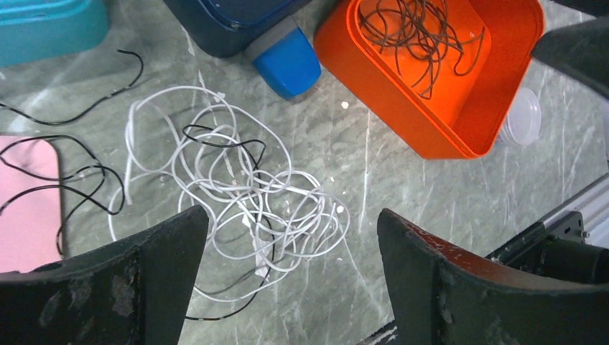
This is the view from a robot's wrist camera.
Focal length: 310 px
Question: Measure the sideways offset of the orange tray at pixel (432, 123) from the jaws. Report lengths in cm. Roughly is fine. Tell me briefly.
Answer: Probably 11 centimetres right.

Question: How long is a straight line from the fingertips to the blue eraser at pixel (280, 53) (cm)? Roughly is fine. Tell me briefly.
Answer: About 14 centimetres from the blue eraser at pixel (280, 53).

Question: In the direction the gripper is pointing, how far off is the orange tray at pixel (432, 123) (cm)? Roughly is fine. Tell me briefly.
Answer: About 12 centimetres, forward only.

